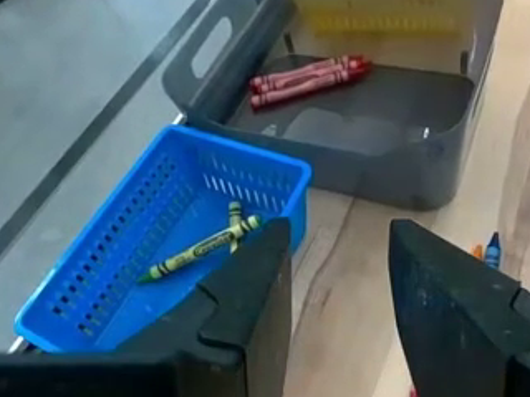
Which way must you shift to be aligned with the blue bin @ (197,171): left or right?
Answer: Left
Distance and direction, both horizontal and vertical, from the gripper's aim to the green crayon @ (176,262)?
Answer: Left by 85mm / down by 128mm
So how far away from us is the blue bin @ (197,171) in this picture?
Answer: 370mm
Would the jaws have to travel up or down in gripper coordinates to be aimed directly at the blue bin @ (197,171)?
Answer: Down
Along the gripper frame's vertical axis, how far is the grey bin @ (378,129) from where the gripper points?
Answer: Down by 63mm
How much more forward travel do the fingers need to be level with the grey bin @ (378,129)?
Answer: 270mm
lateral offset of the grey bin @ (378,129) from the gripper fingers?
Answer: Right by 50mm
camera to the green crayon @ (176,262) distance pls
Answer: 340mm
